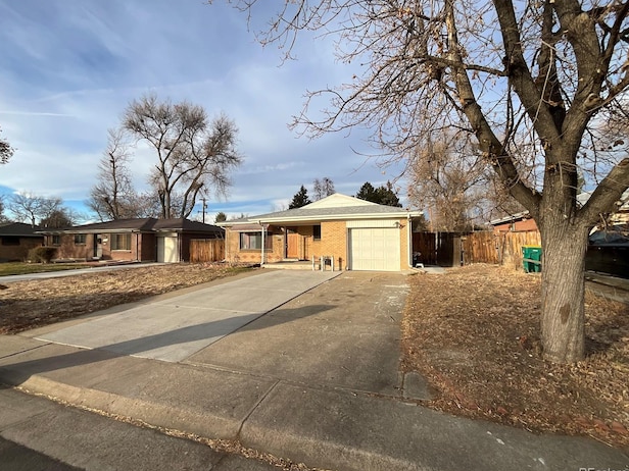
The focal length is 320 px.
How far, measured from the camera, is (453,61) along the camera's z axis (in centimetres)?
387

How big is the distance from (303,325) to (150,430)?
332 cm

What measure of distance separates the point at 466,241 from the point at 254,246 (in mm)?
13286

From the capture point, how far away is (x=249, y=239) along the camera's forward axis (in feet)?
68.3

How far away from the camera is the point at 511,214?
14.8 ft

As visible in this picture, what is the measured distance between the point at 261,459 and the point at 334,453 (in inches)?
23.4

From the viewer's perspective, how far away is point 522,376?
3472 millimetres

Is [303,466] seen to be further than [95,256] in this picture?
No

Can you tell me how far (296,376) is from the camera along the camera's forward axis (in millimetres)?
3797

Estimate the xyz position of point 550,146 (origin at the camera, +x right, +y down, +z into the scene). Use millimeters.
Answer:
(2762, -1041, 3644)

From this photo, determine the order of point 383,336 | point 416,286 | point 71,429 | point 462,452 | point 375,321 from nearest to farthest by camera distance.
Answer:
point 462,452
point 71,429
point 383,336
point 375,321
point 416,286

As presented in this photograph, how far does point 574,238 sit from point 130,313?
8225 millimetres

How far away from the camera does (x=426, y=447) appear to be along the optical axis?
2.48 m

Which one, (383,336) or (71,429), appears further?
(383,336)

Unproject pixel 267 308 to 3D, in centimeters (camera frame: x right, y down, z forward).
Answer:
(-111, 173, 744)

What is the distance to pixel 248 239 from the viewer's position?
2084 cm

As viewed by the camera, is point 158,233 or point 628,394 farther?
point 158,233

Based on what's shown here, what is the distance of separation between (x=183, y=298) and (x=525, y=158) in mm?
8437

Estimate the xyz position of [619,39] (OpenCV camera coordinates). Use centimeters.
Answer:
(331, -213, 338)

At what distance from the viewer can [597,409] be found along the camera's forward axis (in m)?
2.88

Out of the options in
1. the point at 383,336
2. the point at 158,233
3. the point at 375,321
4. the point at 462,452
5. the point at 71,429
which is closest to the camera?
the point at 462,452

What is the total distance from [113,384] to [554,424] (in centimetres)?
452

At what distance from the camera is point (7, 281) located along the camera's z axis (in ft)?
43.6
